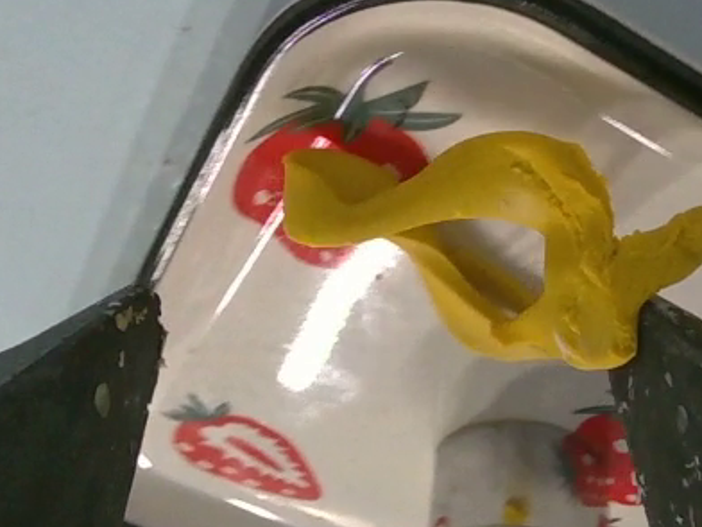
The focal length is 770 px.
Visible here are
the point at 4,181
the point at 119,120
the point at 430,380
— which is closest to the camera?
the point at 119,120

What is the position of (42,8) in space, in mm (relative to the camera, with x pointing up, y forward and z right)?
(55, 164, -66)

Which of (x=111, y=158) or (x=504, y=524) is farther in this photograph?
(x=504, y=524)

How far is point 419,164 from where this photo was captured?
17.1 centimetres

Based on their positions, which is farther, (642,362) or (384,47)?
(384,47)

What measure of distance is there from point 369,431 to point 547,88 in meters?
0.14

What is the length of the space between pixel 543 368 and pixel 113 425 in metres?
0.13

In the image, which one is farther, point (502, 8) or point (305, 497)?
point (305, 497)

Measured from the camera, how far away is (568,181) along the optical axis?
13.1 cm

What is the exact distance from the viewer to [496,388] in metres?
0.23

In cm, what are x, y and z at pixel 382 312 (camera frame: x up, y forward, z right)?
(-1.3, 21.2, 0.9)

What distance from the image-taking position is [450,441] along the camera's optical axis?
248 millimetres

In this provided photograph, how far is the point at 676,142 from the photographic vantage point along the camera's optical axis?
0.15 meters

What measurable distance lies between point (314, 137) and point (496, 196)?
0.05m

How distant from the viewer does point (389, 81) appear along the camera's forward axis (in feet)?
0.51

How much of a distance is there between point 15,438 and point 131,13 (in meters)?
0.10

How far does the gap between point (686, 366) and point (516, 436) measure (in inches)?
5.11

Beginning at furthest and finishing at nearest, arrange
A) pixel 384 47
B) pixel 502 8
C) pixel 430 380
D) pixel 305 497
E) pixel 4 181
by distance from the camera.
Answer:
pixel 305 497 → pixel 430 380 → pixel 4 181 → pixel 384 47 → pixel 502 8

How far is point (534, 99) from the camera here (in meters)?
0.15

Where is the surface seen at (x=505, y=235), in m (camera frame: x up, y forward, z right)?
(0.007, 0.182, 0.037)

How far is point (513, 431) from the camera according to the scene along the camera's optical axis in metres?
0.23

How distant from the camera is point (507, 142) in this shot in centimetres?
13.6

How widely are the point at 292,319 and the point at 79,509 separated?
110 mm
